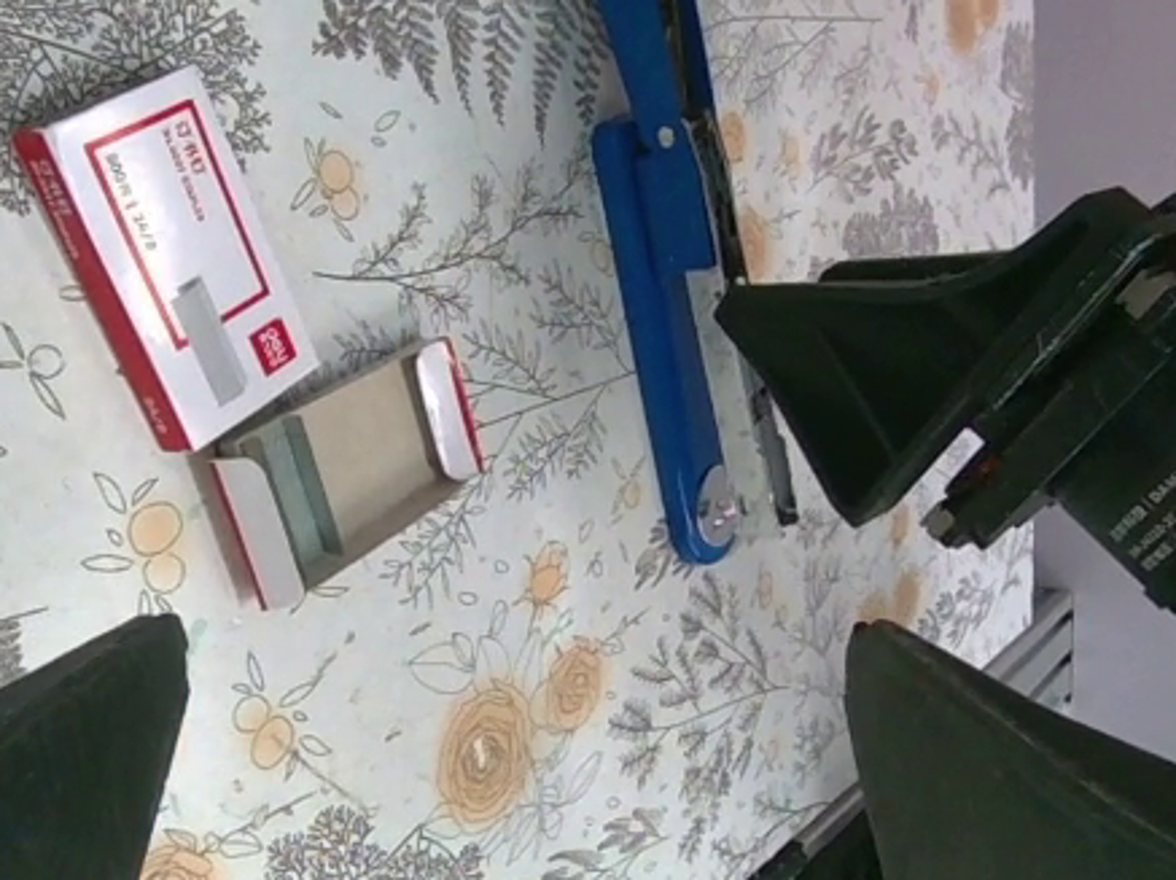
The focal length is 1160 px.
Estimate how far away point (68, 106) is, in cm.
22.2
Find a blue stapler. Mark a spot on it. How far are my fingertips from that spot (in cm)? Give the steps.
Where the fingertips would meet: at (516, 635), depth ≈ 14.9 cm
Blue stapler: at (657, 154), depth ≈ 34.2 cm
Ahead = object depth − fingertip depth = 34.2 − 14.9 = 19.3 cm
Right of the fingertips ≈ 3.9 cm
Down from the fingertips ≈ -11.7 cm
Straight-line distance = √(ahead² + right² + down²) = √(19.3² + 3.9² + (-11.7)²) = 22.9 cm
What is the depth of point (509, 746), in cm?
33.8
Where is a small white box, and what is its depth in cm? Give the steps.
Position in the image: (135, 173)
Edge pixels: (102, 103), (252, 414)
Apparent span = √((252 − 102)² + (414 − 103)²) = 345 px
Real span ≈ 6.7 cm
Distance = focal length × real span ÷ apparent span = 1160 × 6.7 ÷ 345 = 22.5 cm
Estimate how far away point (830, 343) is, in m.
0.31
